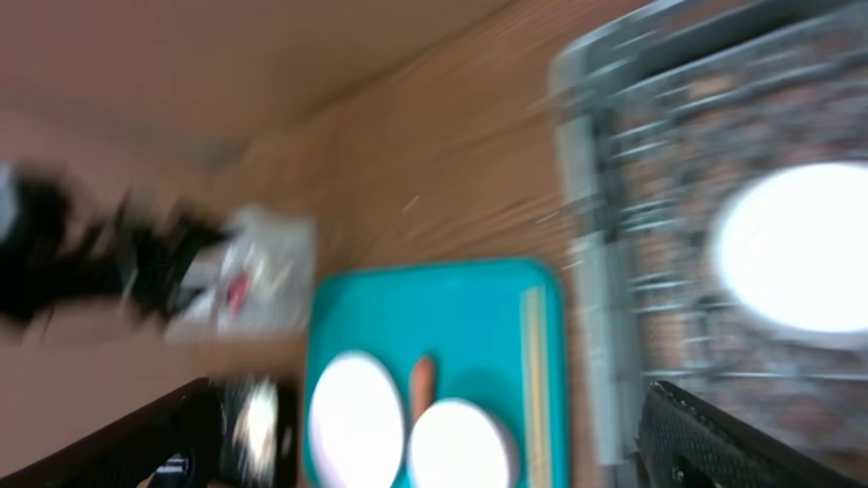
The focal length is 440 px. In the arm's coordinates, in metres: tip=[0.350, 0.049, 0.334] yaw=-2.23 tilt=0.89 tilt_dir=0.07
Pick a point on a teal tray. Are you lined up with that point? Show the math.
Teal tray: pixel (438, 311)
Where the gripper would land if lowered vertically: (697, 347)
Error right in the image ≈ -0.277 m
Error up in the image ≈ 0.034 m
Image right, in the arm's axes = (cos(yaw), sin(yaw)) = (cos(-2.23), sin(-2.23)) = (-0.612, -0.790)
Image up, in the arm's axes = (-sin(yaw), cos(yaw)) = (0.790, -0.612)
Move = error right × image right + error up × image up = -0.277 × (-0.612, -0.790) + 0.034 × (0.790, -0.612) = (0.196, 0.198) m
Target = tip + move = (0.350, 0.049) + (0.196, 0.198) = (0.546, 0.247) m
Length of the move = √(0.196² + 0.198²) = 0.279 m
Lined up (within 0.02 m)? 0.279 ≥ 0.02, so no
